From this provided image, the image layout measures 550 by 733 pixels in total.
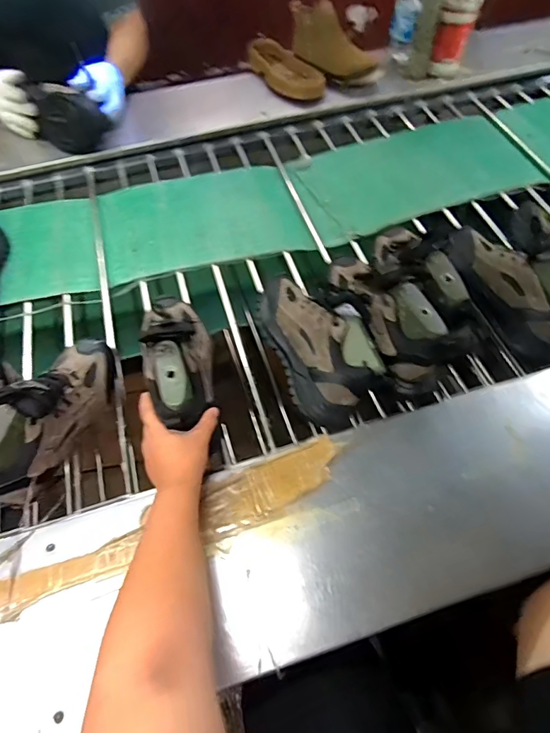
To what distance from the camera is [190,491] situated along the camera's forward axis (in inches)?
20.89

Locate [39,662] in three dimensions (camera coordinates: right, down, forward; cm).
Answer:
(-26.2, 32.9, 51.0)

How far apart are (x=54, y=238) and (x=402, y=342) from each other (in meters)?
0.77

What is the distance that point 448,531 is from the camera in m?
0.58

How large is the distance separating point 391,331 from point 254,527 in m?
0.34

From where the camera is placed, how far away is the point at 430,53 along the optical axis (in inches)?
48.09

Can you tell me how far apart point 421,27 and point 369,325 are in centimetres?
96.9

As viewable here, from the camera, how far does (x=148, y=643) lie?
0.36 meters

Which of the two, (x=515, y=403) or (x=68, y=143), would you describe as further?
(x=68, y=143)

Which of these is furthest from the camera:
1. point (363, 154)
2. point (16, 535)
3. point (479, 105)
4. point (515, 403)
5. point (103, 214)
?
point (479, 105)

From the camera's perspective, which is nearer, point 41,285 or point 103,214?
point 41,285

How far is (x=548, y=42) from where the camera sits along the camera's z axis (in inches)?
60.00

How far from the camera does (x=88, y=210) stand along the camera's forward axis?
1.03 metres

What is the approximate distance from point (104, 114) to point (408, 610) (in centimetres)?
112.8

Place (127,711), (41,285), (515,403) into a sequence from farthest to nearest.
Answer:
(41,285) → (515,403) → (127,711)

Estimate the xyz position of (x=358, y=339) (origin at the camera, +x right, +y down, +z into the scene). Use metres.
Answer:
(0.121, -0.040, 0.671)

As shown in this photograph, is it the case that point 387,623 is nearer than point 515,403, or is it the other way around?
point 387,623

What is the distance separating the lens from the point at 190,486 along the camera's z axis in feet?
1.77

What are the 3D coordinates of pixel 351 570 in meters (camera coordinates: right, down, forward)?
(0.092, 0.245, 0.553)

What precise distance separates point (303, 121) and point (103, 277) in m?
0.70

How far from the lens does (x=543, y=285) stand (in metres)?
0.74

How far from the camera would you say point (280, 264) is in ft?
2.98

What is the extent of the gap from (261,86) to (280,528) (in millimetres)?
1189
